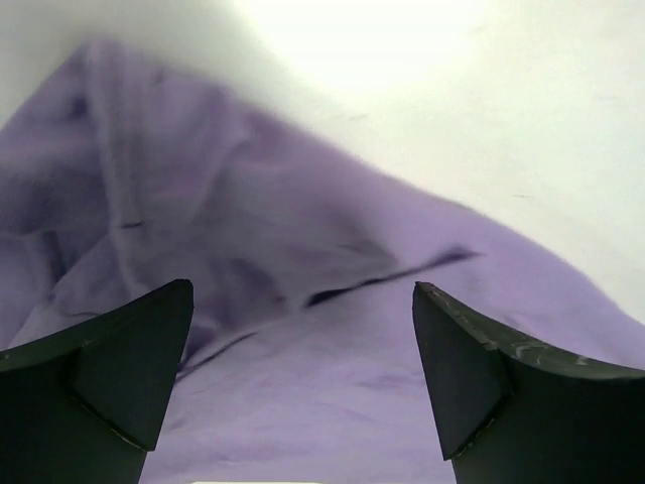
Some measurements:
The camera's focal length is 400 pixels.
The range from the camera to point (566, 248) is 233 mm.
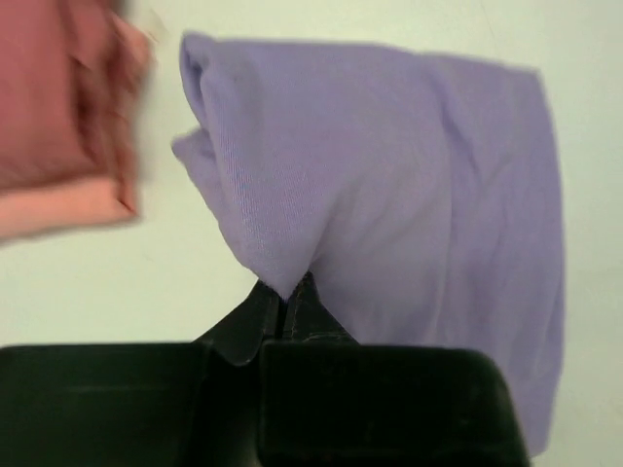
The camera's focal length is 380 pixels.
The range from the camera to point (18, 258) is 360 mm.
